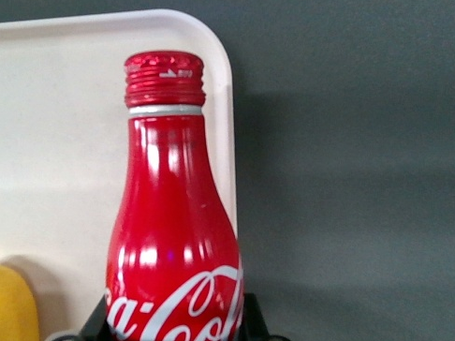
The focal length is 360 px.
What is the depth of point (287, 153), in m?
0.184
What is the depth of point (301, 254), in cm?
18.6
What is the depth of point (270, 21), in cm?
18.0
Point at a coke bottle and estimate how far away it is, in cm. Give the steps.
Location: (173, 268)
Edge pixels: (113, 230), (232, 230)
Span in the image = 232 − 113 = 119 px
Physical span ≈ 3.9 cm
Distance = focal length × physical span ÷ span in the image = 360 × 3.9 ÷ 119 = 11.8 cm
